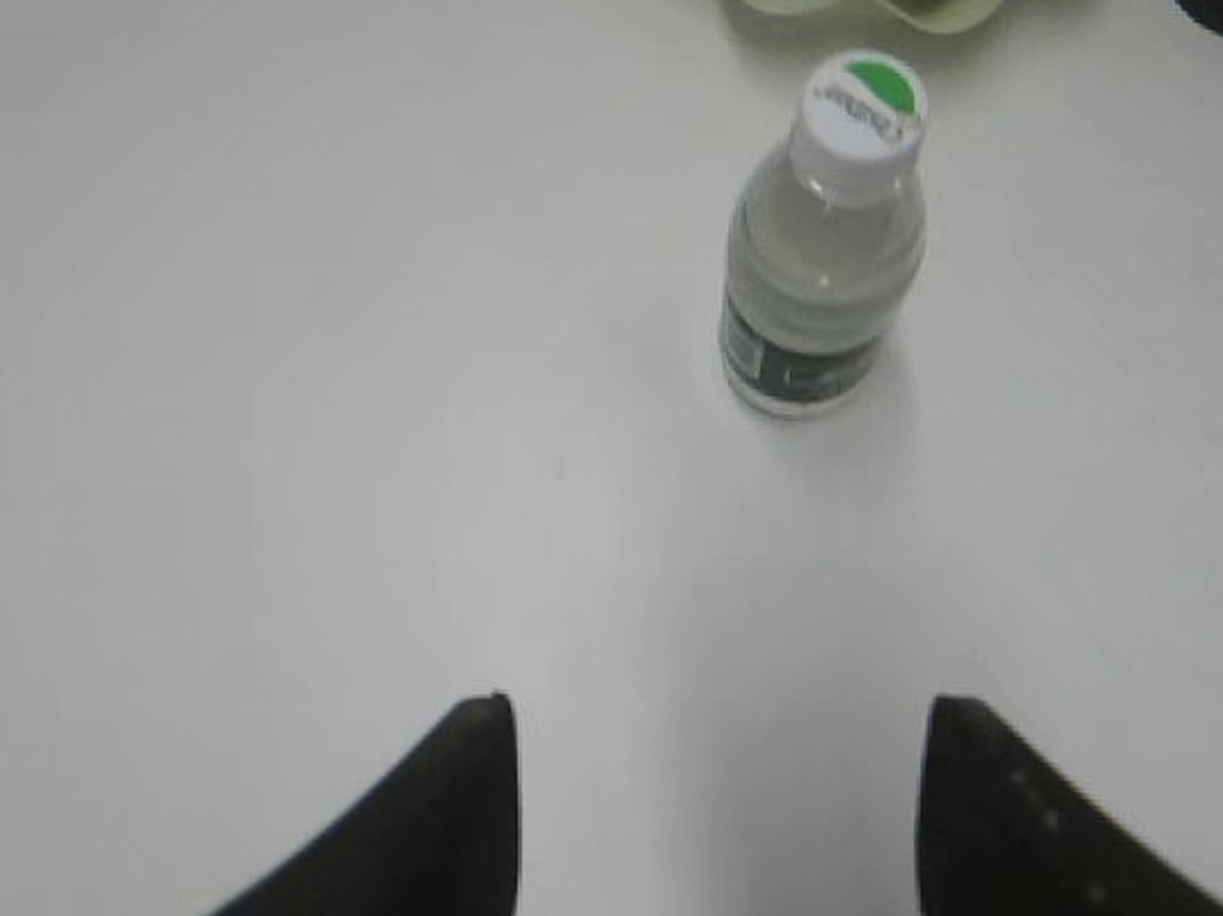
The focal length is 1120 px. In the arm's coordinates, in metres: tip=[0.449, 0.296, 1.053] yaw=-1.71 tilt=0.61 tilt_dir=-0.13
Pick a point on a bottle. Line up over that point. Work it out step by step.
Bottle: pixel (825, 241)
Spot straight below the gripper: (704, 772)
Offset right in the image ≈ 0.031 m
Offset up in the image ≈ 0.143 m
Image right, in the arm's axes = (cos(yaw), sin(yaw)) = (cos(-1.71), sin(-1.71)) = (-0.139, -0.990)
Image up, in the arm's axes = (-sin(yaw), cos(yaw)) = (0.990, -0.139)
Move = offset right × image right + offset up × image up = 0.031 × (-0.139, -0.990) + 0.143 × (0.990, -0.139) = (0.137, -0.051) m
New position = tip + move = (0.449, 0.296) + (0.137, -0.051) = (0.586, 0.245) m
Distance to move = √(0.137² + (-0.051)²) = 0.146 m
Lined up before moving (within 0.02 m)? 0.146 ≥ 0.02, so no
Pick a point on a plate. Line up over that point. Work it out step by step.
Plate: pixel (775, 1)
Spot straight below the gripper: (704, 772)
Offset right in the image ≈ 0.024 m
Offset up in the image ≈ 0.287 m
Image right, in the arm's axes = (cos(yaw), sin(yaw)) = (cos(-1.71), sin(-1.71)) = (-0.139, -0.990)
Image up, in the arm's axes = (-sin(yaw), cos(yaw)) = (0.990, -0.139)
Move = offset right × image right + offset up × image up = 0.024 × (-0.139, -0.990) + 0.287 × (0.990, -0.139) = (0.281, -0.064) m
New position = tip + move = (0.449, 0.296) + (0.281, -0.064) = (0.730, 0.232) m
Distance to move = √(0.281² + (-0.064)²) = 0.288 m
Lined up before moving (within 0.02 m)? 0.288 ≥ 0.02, so no
